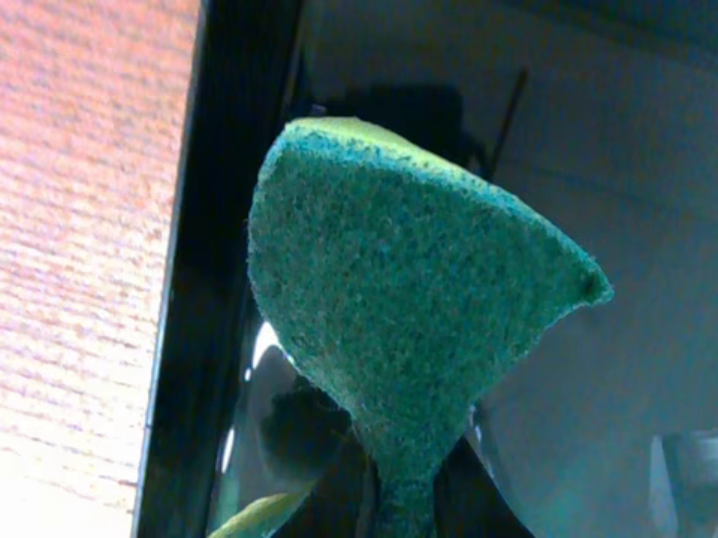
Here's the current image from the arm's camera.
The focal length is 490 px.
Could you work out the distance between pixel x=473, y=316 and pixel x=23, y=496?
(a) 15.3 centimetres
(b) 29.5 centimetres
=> a
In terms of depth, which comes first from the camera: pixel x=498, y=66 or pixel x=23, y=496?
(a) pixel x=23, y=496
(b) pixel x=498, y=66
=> b
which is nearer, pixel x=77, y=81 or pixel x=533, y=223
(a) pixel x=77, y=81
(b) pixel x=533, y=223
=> b
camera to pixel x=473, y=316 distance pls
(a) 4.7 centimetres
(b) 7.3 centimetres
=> b
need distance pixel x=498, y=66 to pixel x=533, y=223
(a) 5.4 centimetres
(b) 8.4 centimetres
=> a
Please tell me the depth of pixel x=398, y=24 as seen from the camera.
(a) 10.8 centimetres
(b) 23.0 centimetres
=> a
